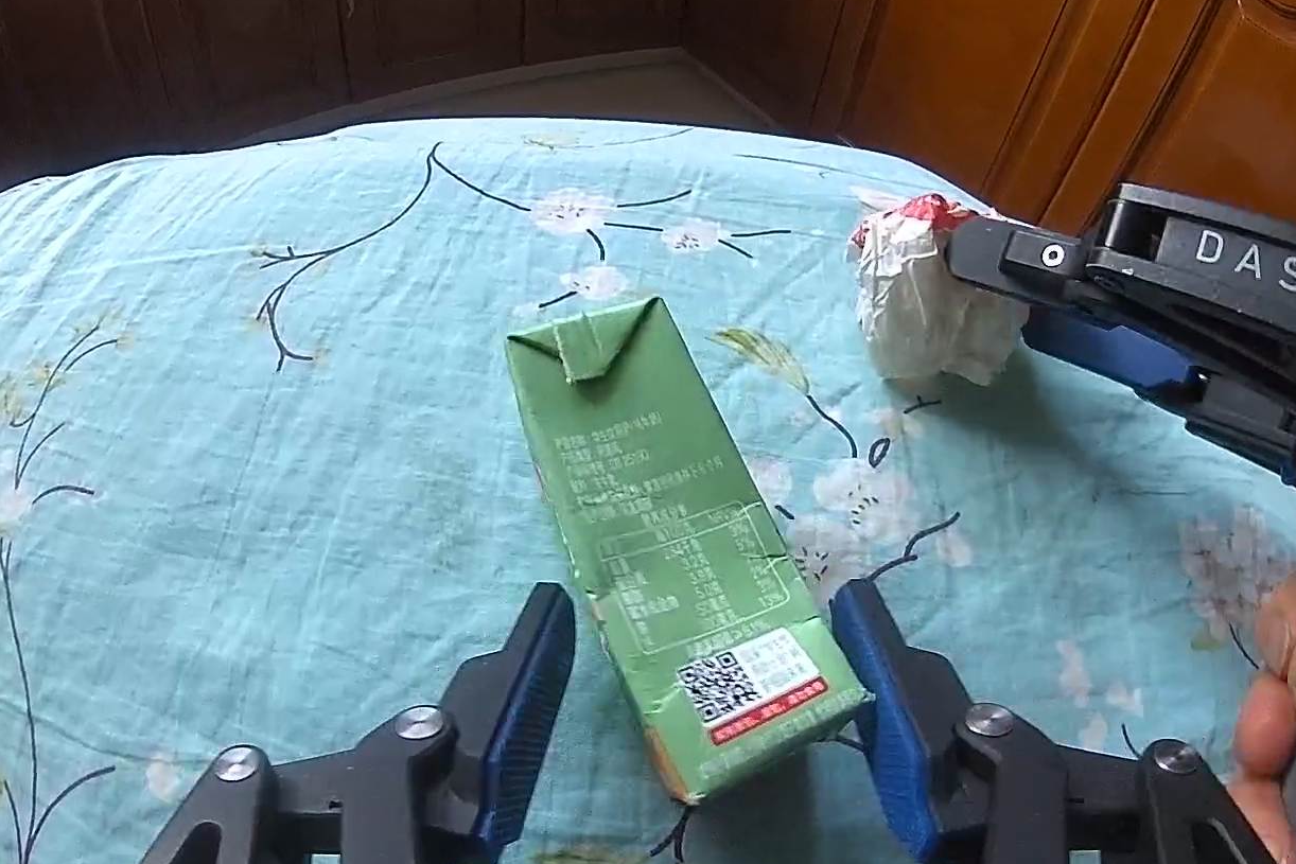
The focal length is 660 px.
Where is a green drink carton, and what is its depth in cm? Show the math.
Position in the image: (663, 511)
Edges: (575, 583), (758, 490)
Size in the image = sqrt((758 - 575)^2 + (583 - 490)^2) = 205 px
Physical size ≈ 3.4 cm
Distance = focal length * physical size / size in the image = 660 * 3.4 / 205 = 10.9 cm
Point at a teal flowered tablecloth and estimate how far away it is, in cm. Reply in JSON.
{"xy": [217, 447], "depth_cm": 13.8}
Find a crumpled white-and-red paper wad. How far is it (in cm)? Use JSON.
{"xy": [907, 310], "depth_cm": 16.2}
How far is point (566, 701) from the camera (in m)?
0.121
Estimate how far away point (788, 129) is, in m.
1.076
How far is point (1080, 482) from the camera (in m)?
0.174
